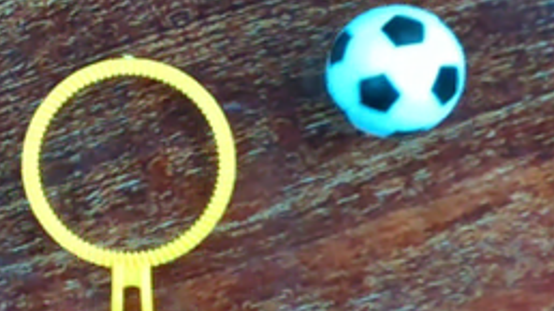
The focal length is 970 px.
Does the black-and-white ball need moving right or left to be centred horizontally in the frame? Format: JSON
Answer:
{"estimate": "left"}
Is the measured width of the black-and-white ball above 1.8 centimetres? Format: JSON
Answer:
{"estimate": true}
